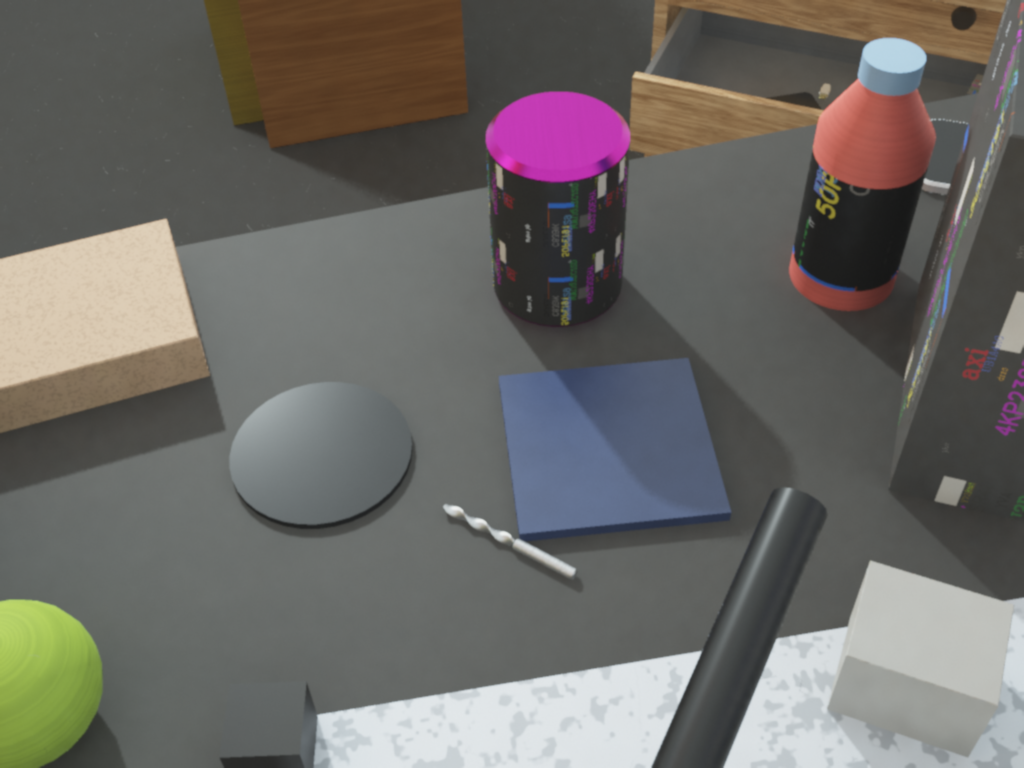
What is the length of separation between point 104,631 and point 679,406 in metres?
0.301

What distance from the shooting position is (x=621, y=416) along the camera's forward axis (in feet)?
2.034

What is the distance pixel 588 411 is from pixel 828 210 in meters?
0.166

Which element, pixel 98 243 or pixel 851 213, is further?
pixel 98 243

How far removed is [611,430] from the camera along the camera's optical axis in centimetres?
61.4

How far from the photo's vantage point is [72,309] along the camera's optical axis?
0.648 m

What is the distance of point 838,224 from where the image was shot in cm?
63.5

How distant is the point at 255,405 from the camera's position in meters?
0.641

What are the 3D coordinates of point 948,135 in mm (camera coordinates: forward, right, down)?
(767, 278, -158)

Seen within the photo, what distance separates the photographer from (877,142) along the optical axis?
0.598 meters

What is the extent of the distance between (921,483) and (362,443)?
0.909 ft

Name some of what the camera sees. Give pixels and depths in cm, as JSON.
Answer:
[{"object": "coaster", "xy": [321, 455], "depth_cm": 61.2}, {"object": "tile", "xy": [610, 450], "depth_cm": 60.5}]

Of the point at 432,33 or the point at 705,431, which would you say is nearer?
the point at 705,431

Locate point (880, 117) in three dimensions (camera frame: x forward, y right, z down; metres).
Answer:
(0.594, 0.182, -0.132)

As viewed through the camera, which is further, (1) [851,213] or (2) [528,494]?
(1) [851,213]

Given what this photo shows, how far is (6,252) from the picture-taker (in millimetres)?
1832

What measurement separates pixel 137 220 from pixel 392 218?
1253 mm

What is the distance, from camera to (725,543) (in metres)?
0.574
